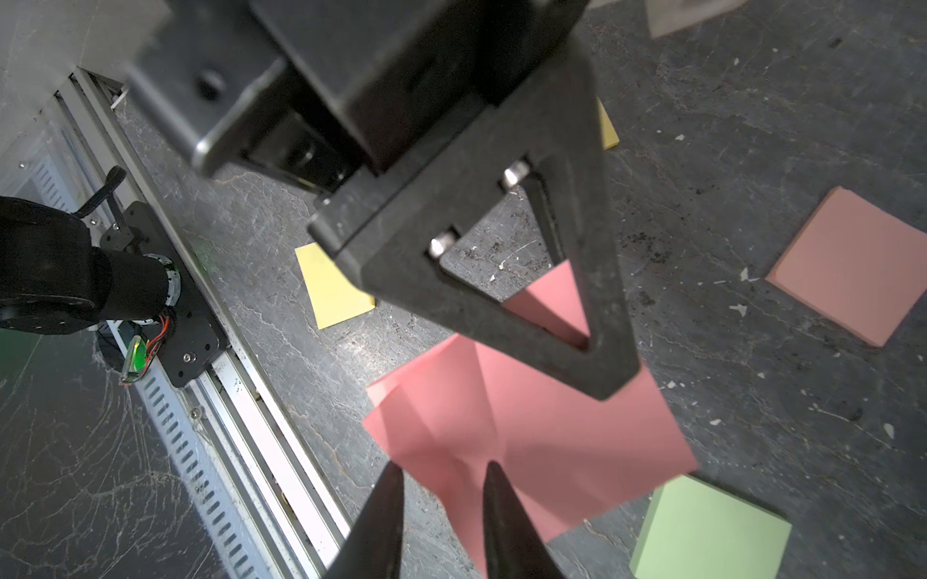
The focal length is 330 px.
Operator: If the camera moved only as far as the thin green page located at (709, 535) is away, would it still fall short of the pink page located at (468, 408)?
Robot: no
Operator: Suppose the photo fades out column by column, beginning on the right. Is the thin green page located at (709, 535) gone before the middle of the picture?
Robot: yes
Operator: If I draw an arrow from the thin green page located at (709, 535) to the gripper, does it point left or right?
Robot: left
